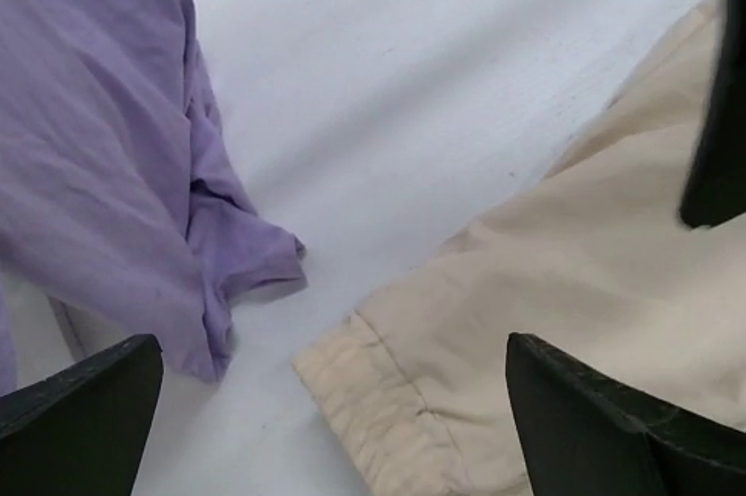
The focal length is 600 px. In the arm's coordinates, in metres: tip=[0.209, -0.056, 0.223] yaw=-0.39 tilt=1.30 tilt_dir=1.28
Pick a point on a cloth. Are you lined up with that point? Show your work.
Cloth: pixel (696, 317)
Going straight down, the gripper lands at: (466, 445)
Error right in the image ~ 0.126 m
Error up in the image ~ 0.062 m
Image right, in the arm's axes = (cos(yaw), sin(yaw)) = (cos(-0.39), sin(-0.39)) = (0.925, -0.380)
Image up, in the arm's axes = (-sin(yaw), cos(yaw)) = (0.380, 0.925)
Move = error right * image right + error up * image up = 0.126 * (0.925, -0.380) + 0.062 * (0.380, 0.925) = (0.140, 0.009) m
Target = tip + move = (0.209, -0.056) + (0.140, 0.009) = (0.349, -0.047) m
Length of the move = sqrt(0.140**2 + 0.009**2) = 0.140 m
Lined up (within 0.02 m)? 0.140 >= 0.02, so no
